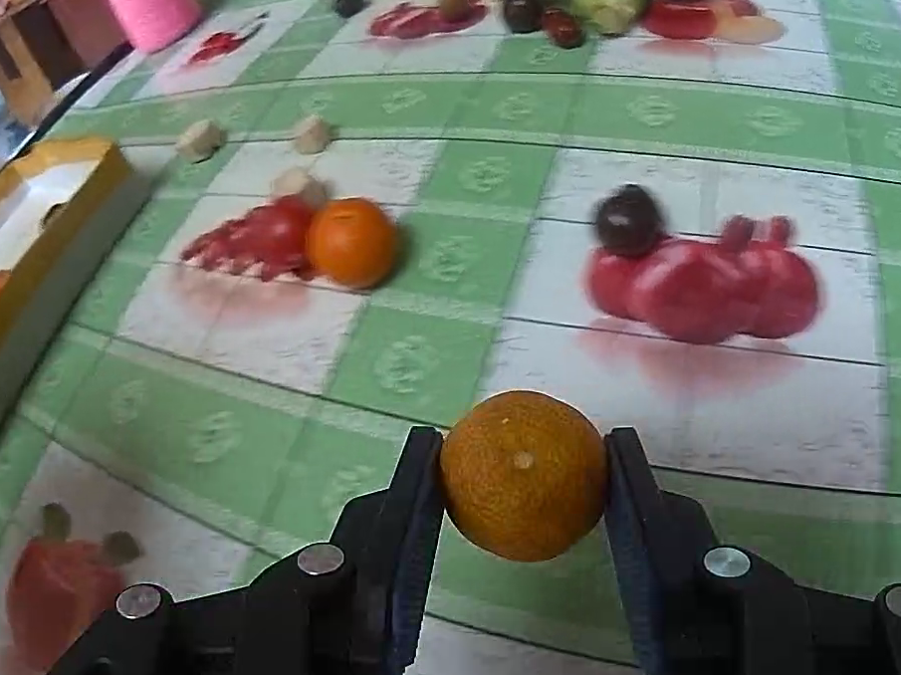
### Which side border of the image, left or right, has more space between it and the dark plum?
Left.

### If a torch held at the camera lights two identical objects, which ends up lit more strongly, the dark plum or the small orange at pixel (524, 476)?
The small orange.

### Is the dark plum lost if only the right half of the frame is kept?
No.

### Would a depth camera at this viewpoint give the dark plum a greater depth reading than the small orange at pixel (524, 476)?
Yes.

